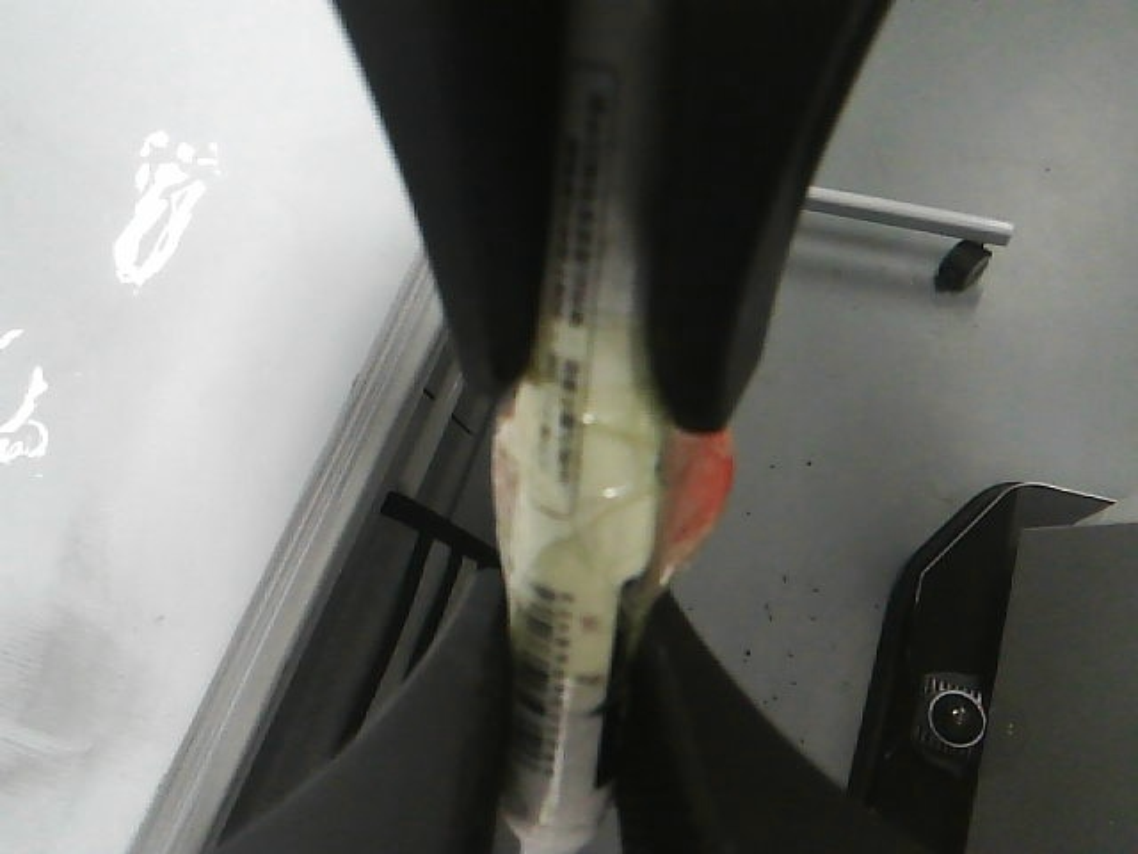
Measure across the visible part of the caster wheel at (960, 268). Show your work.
Actual size ≈ 6.6 cm
Opposite edges: (946, 290), (977, 244)
Size in the image = √((977 - 946)² + (290 - 244)²) = 55 px
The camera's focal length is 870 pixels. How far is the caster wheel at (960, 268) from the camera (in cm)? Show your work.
Distance = focal length · actual size / size in the image = 870 · 6.6 / 55 = 104.4 cm
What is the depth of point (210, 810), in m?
0.261
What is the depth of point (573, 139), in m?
0.077
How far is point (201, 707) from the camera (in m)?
0.264
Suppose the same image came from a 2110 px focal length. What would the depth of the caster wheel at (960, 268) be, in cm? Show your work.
Distance = focal length · actual size / size in the image = 2110 · 6.6 / 55 = 253.2 cm
